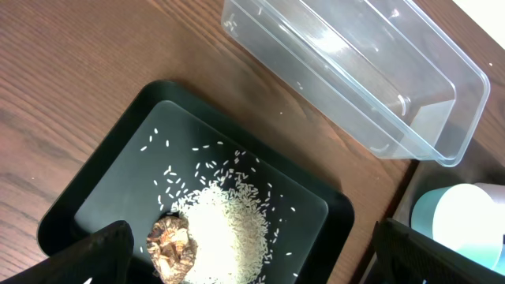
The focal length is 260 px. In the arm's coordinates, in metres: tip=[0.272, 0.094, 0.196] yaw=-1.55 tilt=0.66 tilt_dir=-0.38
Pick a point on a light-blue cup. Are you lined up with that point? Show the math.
Light-blue cup: pixel (454, 218)
Going straight down, the gripper lands at: (200, 197)
Offset right in the picture: about 0.346 m
Offset up in the picture: about -0.032 m
Picture right, in the arm's axes = (cos(yaw), sin(yaw)) = (cos(-1.55), sin(-1.55)) = (0.021, -1.000)
Picture up, in the arm's axes = (-sin(yaw), cos(yaw)) = (1.000, 0.021)
Move = offset right * picture right + offset up * picture up = 0.346 * (0.021, -1.000) + (-0.032) * (1.000, 0.021) = (-0.025, -0.347) m
Goal = tip + move = (0.272, 0.094) + (-0.025, -0.347) = (0.247, -0.253) m
Length of the move = sqrt((-0.025)^2 + (-0.347)^2) = 0.348 m
Lined up (within 0.02 m)? 0.348 >= 0.02, so no
